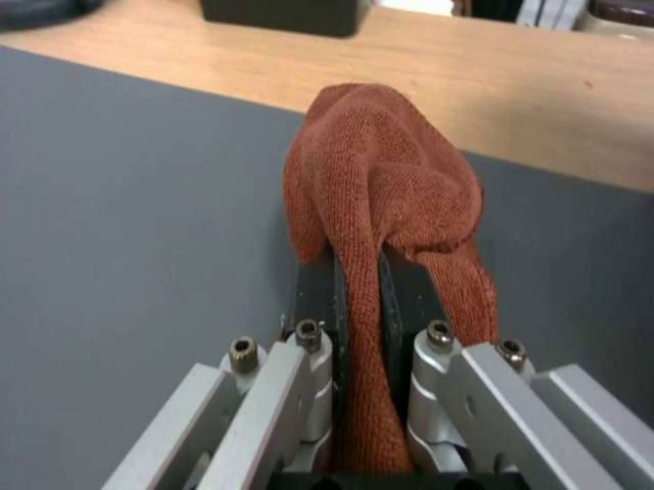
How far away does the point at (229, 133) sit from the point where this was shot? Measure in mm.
308
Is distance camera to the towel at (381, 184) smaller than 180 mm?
yes
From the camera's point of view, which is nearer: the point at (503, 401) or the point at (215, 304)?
point at (503, 401)
